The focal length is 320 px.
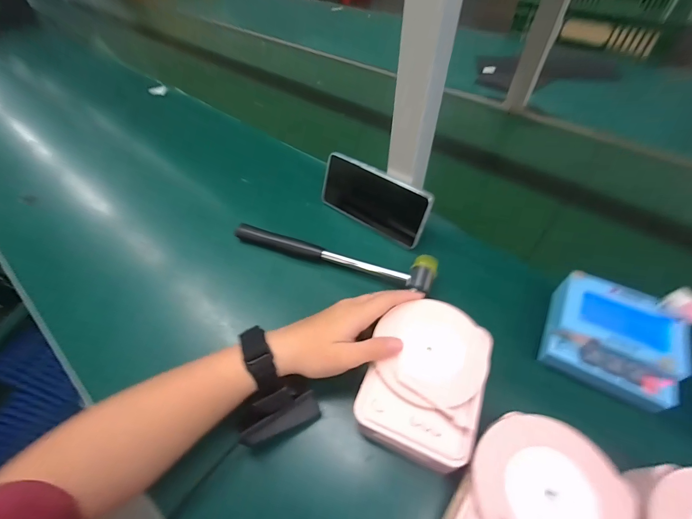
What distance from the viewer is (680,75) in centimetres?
86.4

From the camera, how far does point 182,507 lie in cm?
26.0

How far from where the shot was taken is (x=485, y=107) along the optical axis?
2.293ft

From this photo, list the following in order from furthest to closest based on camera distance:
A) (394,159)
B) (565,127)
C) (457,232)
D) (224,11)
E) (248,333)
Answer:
(224,11)
(565,127)
(457,232)
(394,159)
(248,333)

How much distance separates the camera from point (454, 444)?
0.254 meters

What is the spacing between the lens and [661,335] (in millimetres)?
299

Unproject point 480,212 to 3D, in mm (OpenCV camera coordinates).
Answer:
(258, -90, 614)

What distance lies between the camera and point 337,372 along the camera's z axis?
28.9cm

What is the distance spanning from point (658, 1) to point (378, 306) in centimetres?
151.1

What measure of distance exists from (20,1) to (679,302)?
1889mm

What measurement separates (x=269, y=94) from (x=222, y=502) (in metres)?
0.863

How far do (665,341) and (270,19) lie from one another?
5.651 feet

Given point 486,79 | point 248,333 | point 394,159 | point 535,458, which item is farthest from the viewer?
point 486,79

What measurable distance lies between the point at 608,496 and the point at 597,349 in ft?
0.405

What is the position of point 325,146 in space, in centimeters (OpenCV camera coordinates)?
(-6.2, -33.9, 95.9)

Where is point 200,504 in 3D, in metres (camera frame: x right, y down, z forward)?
(-0.121, 0.202, 0.266)

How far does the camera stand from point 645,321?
308 millimetres

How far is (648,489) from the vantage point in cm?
22.6

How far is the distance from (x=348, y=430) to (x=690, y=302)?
0.337m

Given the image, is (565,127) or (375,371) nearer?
(375,371)

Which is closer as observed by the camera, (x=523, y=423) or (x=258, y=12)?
(x=523, y=423)

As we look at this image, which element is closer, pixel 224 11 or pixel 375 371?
pixel 375 371

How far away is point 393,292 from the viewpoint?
327 mm
